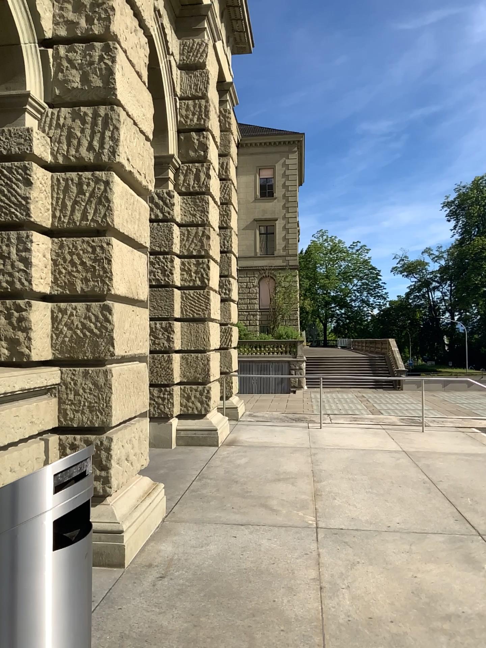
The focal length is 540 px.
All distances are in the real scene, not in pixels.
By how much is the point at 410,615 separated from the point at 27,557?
248cm

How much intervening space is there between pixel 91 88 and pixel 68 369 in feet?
7.23

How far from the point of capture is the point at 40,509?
5.61 feet

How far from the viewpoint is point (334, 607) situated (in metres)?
3.28

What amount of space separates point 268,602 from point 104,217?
295cm

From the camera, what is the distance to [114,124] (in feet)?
13.8

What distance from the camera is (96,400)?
4098mm

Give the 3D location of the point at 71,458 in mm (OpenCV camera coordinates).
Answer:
(-699, 577, 2201)

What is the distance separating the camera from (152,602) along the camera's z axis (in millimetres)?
3355

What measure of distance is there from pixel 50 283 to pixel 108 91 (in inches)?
62.1

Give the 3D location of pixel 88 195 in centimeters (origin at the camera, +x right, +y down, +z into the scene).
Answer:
(-120, -95, 421)

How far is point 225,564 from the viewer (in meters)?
3.83

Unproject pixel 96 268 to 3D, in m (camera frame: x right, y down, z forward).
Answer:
(-1.13, -0.38, 4.17)

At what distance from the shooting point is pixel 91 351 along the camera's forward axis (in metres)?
4.17

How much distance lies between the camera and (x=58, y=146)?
13.8 feet

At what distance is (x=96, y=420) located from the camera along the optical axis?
411 centimetres
